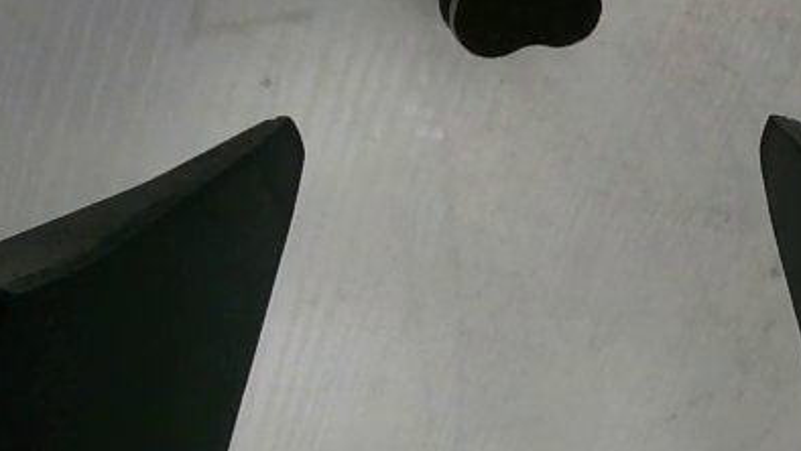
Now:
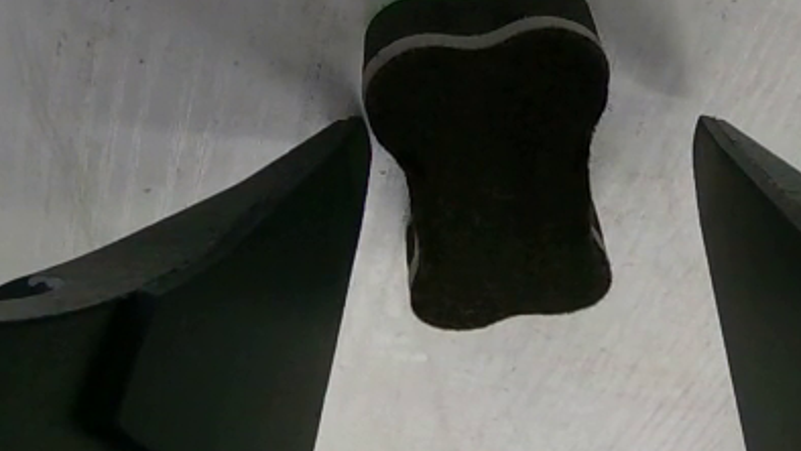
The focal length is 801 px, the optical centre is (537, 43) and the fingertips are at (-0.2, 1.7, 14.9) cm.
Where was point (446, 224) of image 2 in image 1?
out of view
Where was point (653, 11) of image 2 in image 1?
out of view
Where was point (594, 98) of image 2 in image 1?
out of view
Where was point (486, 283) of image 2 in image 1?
[513, 5]
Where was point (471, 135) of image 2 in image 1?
out of view
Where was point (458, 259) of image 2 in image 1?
out of view
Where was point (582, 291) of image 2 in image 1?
[581, 23]
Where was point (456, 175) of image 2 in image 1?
out of view
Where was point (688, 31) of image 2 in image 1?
out of view
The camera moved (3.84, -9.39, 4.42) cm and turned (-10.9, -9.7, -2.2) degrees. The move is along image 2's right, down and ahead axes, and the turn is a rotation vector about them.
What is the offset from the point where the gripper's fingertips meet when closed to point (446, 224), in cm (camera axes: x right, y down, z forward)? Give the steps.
In image 1: out of view, so can't triangulate
Depth by eye ~ 14.2 cm
Right of the camera = (x - centre x) * depth / focal length = (446 - 537) * 14.2 / 801 = -1.6 cm
Down from the camera = (y - centre y) * depth / focal length = (224 - 43) * 14.2 / 801 = 3.2 cm
Offset = (right, down, depth) - fingertips = (-1.6, 3.2, 14.2) - (-0.2, 1.7, 14.9) = (-1.4, 1.5, -0.7) cm
Between the fingers? yes
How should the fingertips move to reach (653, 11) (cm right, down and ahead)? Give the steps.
In image 1: out of view, so can't triangulate
Depth by eye ~ 14.6 cm
Right of the camera = (x - centre x) * depth / focal length = (653 - 537) * 14.6 / 801 = 2.1 cm
Down from the camera = (y - centre y) * depth / focal length = (11 - 43) * 14.6 / 801 = -0.6 cm
Offset = (right, down, depth) - fingertips = (2.1, -0.6, 14.6) - (-0.2, 1.7, 14.9) = (2.3, -2.3, -0.3) cm
Between the fingers? no
